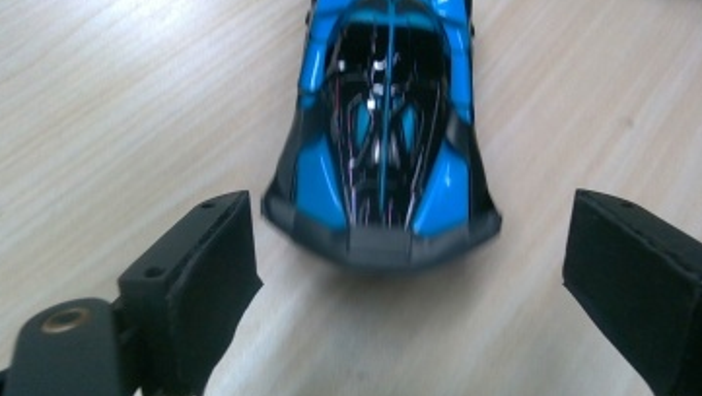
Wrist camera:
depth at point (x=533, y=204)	15.8 centimetres
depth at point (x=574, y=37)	19.3 centimetres
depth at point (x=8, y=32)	19.3 centimetres
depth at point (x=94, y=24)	19.6 centimetres
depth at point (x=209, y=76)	18.4 centimetres
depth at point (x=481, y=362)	13.5 centimetres
